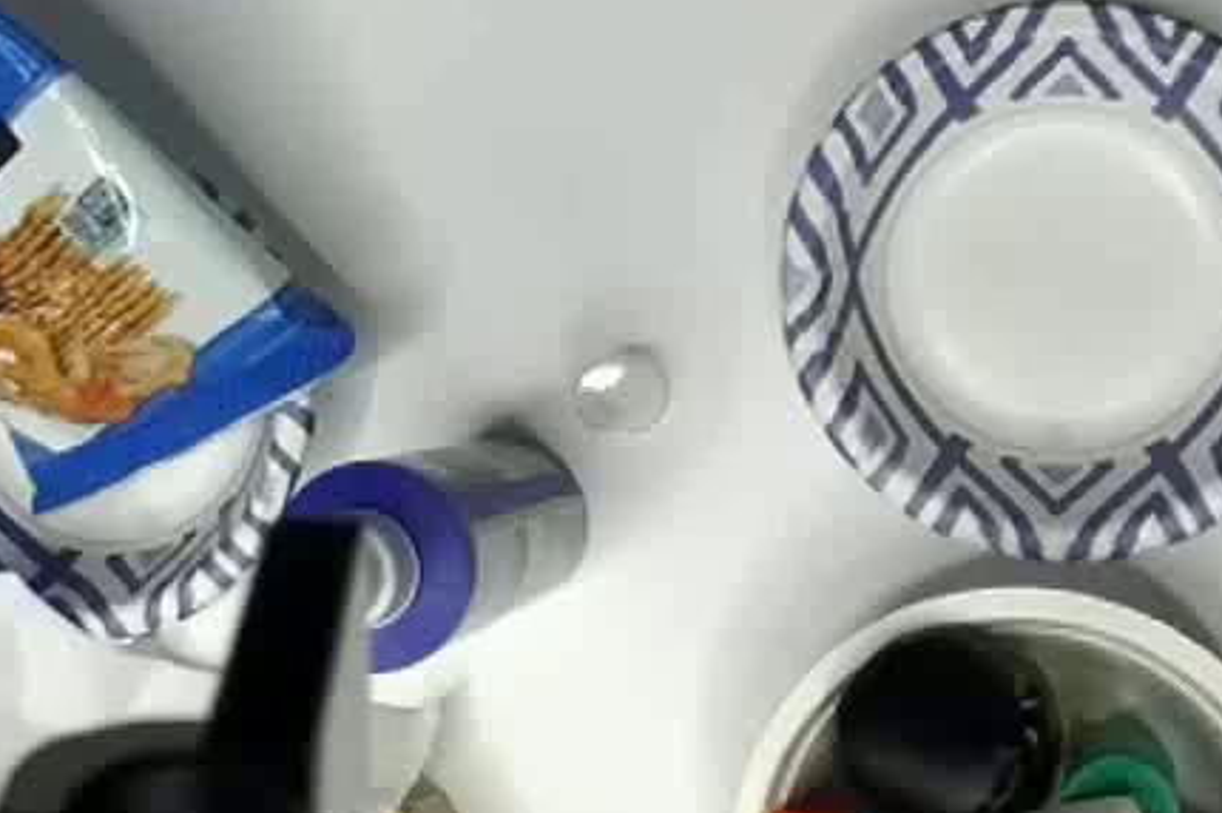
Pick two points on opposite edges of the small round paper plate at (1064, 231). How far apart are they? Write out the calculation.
Actual size ≈ 15.1 cm
Edge pixels: (1071, 1), (1071, 558)
Size in the image = 558 − 1 = 557 px
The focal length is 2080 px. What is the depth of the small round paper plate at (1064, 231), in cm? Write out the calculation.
Depth = focal length × actual size ÷ size in the image = 2080 × 15.1 ÷ 557 = 56.4 cm
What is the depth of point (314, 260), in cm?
64.7
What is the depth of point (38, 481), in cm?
65.6
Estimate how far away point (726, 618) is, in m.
0.616
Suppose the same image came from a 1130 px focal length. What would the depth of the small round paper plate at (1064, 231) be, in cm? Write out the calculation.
Depth = focal length × actual size ÷ size in the image = 1130 × 15.1 ÷ 557 = 30.6 cm
